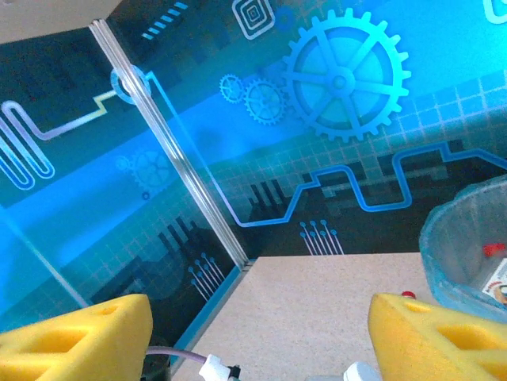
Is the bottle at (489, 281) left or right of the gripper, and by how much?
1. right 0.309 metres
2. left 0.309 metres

1. right 0.309 metres

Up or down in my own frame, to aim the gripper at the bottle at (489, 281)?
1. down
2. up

1. down

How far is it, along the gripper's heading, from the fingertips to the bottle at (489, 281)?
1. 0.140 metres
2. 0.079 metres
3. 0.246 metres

3. 0.246 metres

